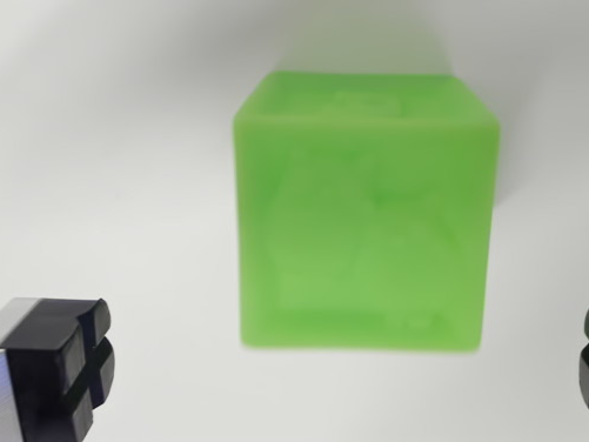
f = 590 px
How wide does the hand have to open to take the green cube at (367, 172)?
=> Approximately 5 cm.
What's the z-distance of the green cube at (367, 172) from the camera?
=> Approximately 13 cm.
